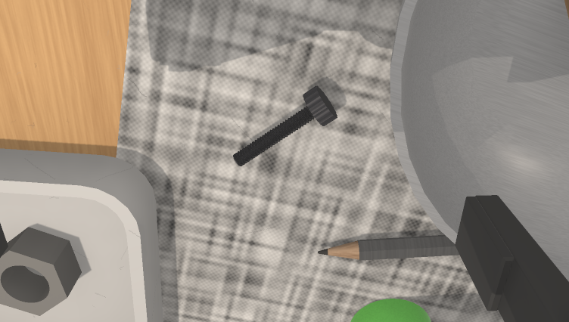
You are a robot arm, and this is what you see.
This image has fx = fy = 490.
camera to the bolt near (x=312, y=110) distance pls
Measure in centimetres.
Depth: 17.8 cm.
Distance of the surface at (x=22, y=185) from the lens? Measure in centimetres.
It's about 18.2 cm away.
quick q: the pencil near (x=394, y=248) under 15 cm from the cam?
No
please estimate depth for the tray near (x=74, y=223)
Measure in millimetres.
The depth is 216 mm.
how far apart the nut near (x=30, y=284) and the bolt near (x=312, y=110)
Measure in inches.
Roughly 6.1 in.
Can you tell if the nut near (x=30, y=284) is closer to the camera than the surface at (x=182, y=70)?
No
